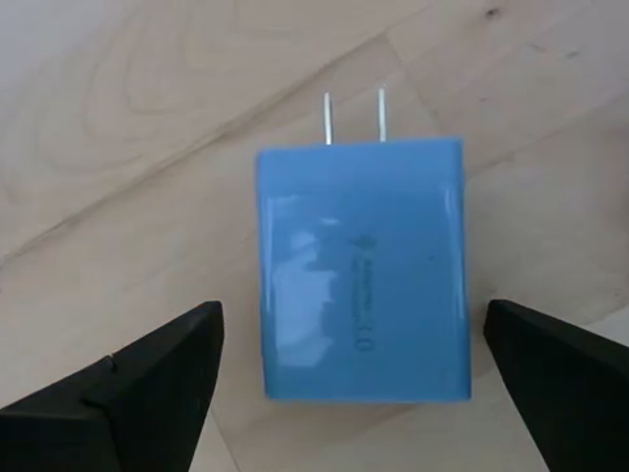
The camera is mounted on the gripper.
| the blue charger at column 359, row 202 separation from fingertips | 3.3 centimetres |
